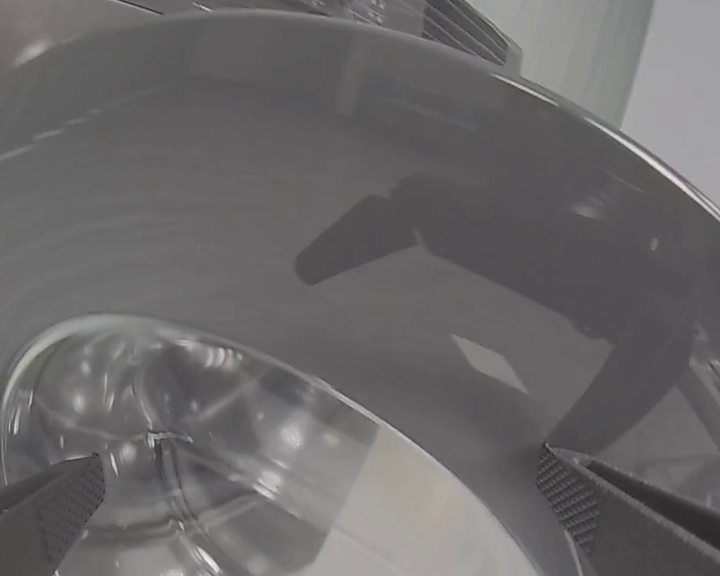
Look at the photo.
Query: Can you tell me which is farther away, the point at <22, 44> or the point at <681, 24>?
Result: the point at <681, 24>
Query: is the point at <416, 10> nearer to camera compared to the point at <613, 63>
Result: yep
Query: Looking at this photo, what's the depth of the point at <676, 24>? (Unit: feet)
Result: 6.5 feet
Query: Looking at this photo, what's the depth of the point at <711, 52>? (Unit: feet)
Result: 6.2 feet
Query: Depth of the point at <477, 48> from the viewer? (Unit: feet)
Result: 1.3 feet
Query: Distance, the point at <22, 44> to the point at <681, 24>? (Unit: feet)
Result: 9.7 feet
